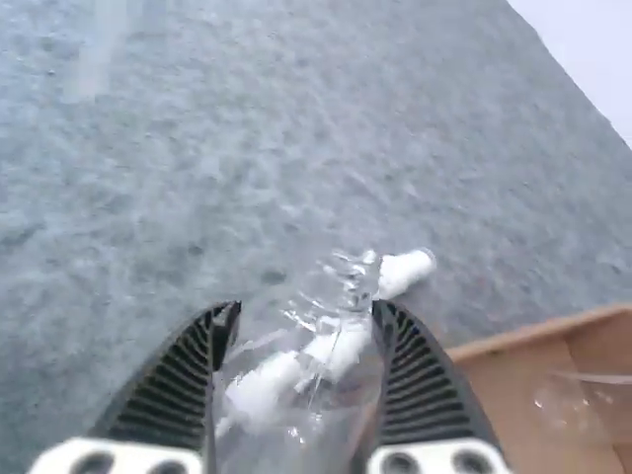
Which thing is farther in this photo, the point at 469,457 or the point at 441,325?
the point at 441,325

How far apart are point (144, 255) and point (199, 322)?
0.125 meters

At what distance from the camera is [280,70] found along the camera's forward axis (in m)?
0.290

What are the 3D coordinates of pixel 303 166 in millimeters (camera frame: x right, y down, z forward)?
(-13, -43, 266)

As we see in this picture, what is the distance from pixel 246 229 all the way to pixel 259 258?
0.058ft

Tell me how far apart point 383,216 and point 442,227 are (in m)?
0.039

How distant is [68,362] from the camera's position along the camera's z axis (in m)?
0.194

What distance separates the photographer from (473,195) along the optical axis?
290 mm

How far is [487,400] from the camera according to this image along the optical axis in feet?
0.789

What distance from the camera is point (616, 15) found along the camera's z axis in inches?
14.41

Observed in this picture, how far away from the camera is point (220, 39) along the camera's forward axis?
0.287 metres

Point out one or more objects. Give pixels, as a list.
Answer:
- clear bottle (295, 424)

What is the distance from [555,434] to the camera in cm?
24.4

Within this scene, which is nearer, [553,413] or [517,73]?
[553,413]

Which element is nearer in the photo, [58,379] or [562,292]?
[58,379]

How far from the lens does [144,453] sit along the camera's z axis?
0.073 m

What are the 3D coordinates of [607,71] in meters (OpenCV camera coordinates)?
(0.237, -0.139, 0.373)

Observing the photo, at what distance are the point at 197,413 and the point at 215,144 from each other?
195mm
